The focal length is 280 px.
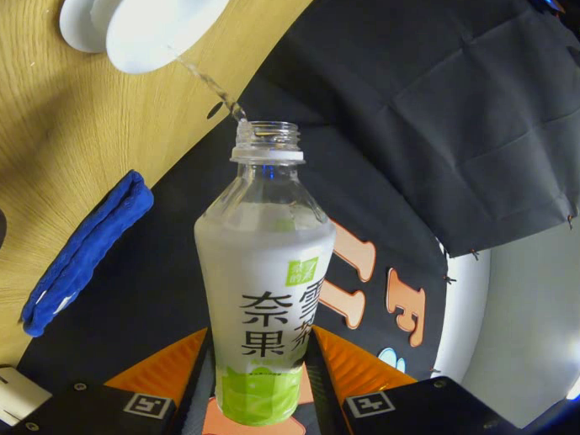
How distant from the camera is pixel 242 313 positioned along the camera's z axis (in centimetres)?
8.9

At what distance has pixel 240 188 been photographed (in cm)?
9.2

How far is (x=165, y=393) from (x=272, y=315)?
52mm

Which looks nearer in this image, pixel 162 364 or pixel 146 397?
pixel 146 397

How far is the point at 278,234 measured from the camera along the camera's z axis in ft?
0.273

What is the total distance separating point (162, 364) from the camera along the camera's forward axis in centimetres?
8.5

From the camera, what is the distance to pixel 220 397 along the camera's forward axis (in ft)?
0.377

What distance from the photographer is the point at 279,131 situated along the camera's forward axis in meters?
0.088

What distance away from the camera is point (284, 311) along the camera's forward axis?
0.298 ft

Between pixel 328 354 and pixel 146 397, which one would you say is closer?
pixel 146 397

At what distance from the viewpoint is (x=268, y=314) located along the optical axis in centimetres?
8.9

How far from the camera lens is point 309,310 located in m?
0.102

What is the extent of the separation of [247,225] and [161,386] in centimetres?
7.6

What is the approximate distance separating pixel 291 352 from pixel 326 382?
24 mm

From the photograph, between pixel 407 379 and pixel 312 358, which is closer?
pixel 407 379

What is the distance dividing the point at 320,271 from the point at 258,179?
0.044m

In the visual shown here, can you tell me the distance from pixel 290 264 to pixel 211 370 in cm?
7.7

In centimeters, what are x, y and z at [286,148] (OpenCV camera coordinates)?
(-0.1, -2.7, 9.1)

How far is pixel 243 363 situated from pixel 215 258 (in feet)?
0.186

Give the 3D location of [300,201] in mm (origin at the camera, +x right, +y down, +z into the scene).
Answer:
(4, -6, 95)

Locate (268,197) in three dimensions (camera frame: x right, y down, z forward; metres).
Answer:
(-0.007, -0.008, 0.091)
